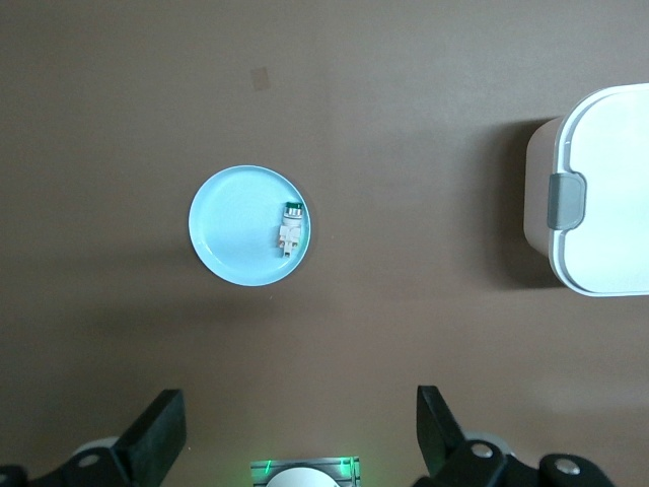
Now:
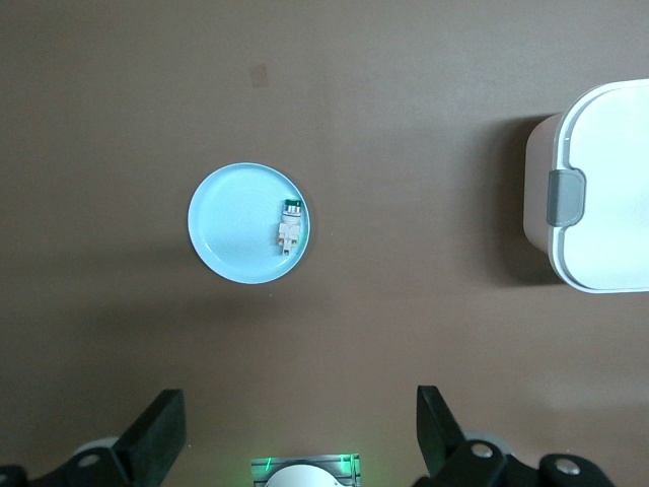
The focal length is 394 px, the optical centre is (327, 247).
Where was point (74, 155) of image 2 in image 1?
[75, 157]
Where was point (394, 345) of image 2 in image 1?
[395, 347]
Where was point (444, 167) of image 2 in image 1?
[445, 170]
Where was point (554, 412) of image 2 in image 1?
[554, 415]
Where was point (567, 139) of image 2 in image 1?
[567, 143]
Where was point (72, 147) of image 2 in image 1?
[73, 149]
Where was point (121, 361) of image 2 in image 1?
[121, 363]
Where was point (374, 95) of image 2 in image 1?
[375, 98]
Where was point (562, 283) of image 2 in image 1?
[562, 286]
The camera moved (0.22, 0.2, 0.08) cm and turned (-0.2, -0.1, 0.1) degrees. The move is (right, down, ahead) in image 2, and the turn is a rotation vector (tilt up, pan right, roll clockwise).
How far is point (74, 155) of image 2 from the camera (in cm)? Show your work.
In image 1: (75, 157)
Lens distortion: small
Corrected for the turn = (75, 157) rotated by (0.2, 0.1, -0.1) degrees = (76, 156)
Disparity in x = 76 - 74 = 2 px, too small to triangulate
Depth ≈ 59.1 cm
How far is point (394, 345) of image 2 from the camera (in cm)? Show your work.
In image 1: (395, 347)
Lens distortion: small
Corrected for the turn = (395, 347) rotated by (0.2, 0.1, -0.1) degrees = (396, 345)
Disparity in x = 396 - 394 = 2 px, too small to triangulate
Depth ≈ 65.1 cm
